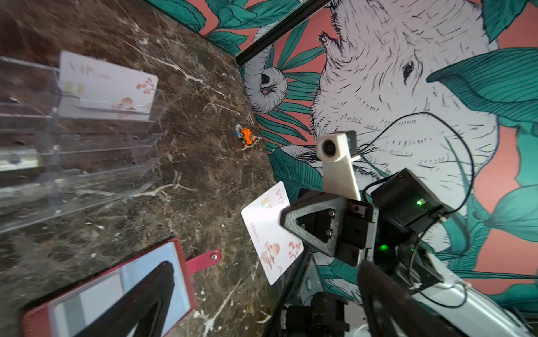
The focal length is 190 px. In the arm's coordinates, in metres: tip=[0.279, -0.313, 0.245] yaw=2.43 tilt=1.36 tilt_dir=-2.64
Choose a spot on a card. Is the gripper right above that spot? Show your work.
Card: at (111, 87)
Where the gripper would land: (75, 300)
Gap right in the picture ≈ -0.087 m (measured parallel to the ground, though from here the point appears right of the landing spot)
Gap up in the picture ≈ 0.159 m
Picture right, in the arm's axes = (cos(yaw), sin(yaw)) = (cos(2.43), sin(2.43)) = (-0.757, 0.653)
Picture up, in the arm's axes = (-sin(yaw), cos(yaw)) = (-0.653, -0.757)
Move = gap right × picture right + gap up × picture up = -0.087 × (-0.757, 0.653) + 0.159 × (-0.653, -0.757) = (-0.038, -0.177) m
New position = tip + move = (0.279, -0.313) + (-0.038, -0.177) = (0.241, -0.490) m
Distance to move = √((-0.038)² + (-0.177)²) = 0.181 m
Lined up (within 0.02 m)? 0.181 ≥ 0.02, so no
